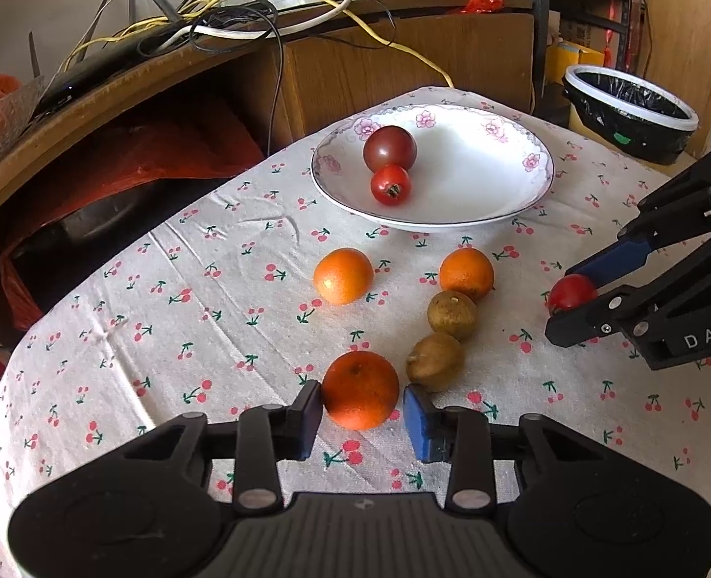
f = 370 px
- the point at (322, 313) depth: 211 millimeters
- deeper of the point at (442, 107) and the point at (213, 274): The point at (442, 107)
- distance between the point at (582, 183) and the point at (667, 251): 95 millimeters
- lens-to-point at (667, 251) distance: 200 millimeters
